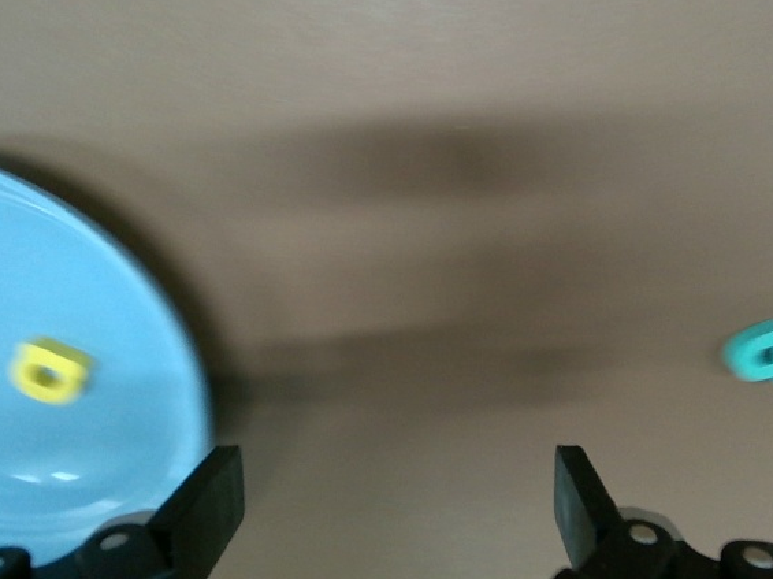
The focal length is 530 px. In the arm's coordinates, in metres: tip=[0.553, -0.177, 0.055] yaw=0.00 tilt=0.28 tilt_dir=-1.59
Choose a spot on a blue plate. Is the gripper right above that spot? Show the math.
Blue plate: at (103, 319)
Where the gripper would land: (409, 352)
Gap right in the image ≈ -0.122 m
Gap up in the image ≈ 0.021 m
Image right, in the arm's axes = (cos(yaw), sin(yaw)) = (cos(0.00), sin(0.00)) = (1.000, 0.000)
Image up, in the arm's axes = (-sin(yaw), cos(yaw)) = (0.000, 1.000)
Move = gap right * image right + gap up * image up = -0.122 * (1.000, 0.000) + 0.021 * (0.000, 1.000) = (-0.122, 0.021) m
Target = tip + move = (0.553, -0.177) + (-0.122, 0.021) = (0.431, -0.156) m
Length of the move = sqrt((-0.122)^2 + 0.021^2) = 0.124 m
Lined up (within 0.02 m)? 0.124 >= 0.02, so no
